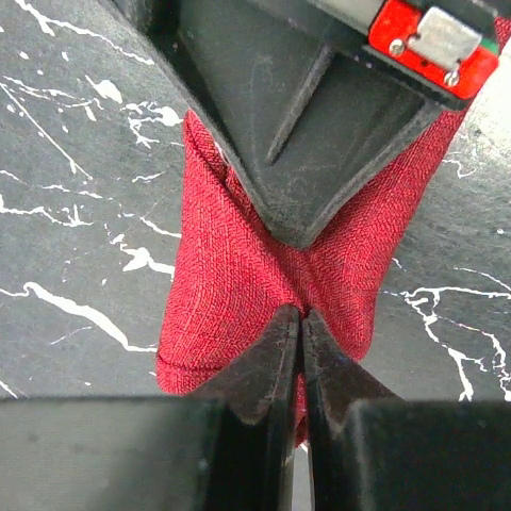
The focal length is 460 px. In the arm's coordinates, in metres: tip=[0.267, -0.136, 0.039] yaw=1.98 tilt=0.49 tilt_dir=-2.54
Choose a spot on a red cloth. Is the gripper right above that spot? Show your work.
Red cloth: at (241, 274)
Where the gripper would land: (307, 279)
Error right in the image ≈ -0.018 m
Error up in the image ≈ 0.014 m
Image right, in the arm's axes = (cos(yaw), sin(yaw)) = (cos(1.98), sin(1.98)) = (-0.398, 0.917)
Image up, in the arm's axes = (-sin(yaw), cos(yaw)) = (-0.917, -0.398)
Move = error right × image right + error up × image up = -0.018 × (-0.398, 0.917) + 0.014 × (-0.917, -0.398) = (-0.006, -0.022) m
Target = tip + move = (0.267, -0.136) + (-0.006, -0.022) = (0.261, -0.158) m
Distance to move = √((-0.006)² + (-0.022)²) = 0.023 m
Lined up (within 0.02 m)? 0.023 ≥ 0.02, so no
